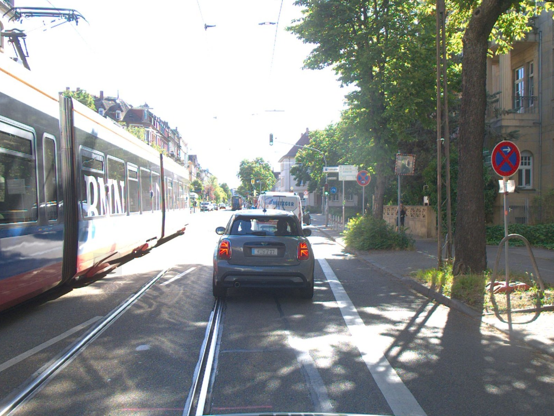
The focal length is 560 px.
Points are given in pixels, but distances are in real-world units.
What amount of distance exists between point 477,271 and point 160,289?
20.0ft

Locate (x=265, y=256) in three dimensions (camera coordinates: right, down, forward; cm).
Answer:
(-18, 74, 888)

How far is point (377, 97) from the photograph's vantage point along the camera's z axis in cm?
1991

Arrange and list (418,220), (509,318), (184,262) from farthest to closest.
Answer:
(418,220)
(184,262)
(509,318)

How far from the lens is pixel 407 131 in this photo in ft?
81.7

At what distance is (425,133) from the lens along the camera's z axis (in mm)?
24445

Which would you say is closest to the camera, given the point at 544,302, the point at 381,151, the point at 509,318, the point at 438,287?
the point at 509,318

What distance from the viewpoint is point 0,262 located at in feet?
21.0

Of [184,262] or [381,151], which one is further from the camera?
[381,151]

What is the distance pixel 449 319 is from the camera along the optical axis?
26.6 feet

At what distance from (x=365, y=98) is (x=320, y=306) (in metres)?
13.3

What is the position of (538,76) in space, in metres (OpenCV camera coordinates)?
(12.80, -6.16, 27.46)

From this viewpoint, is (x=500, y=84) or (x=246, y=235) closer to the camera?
(x=246, y=235)

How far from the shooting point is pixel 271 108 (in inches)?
1751

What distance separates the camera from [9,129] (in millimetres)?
6678

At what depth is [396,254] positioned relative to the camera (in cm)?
1820

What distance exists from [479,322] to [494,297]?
144 centimetres

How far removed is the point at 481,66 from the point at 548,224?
12.2 meters

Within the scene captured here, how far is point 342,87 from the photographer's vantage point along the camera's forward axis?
22489mm

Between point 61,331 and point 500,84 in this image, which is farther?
point 500,84

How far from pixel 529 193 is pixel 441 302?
19.8 metres

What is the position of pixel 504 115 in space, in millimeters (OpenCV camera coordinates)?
(11097, -4266, 27281)

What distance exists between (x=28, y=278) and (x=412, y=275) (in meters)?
8.36
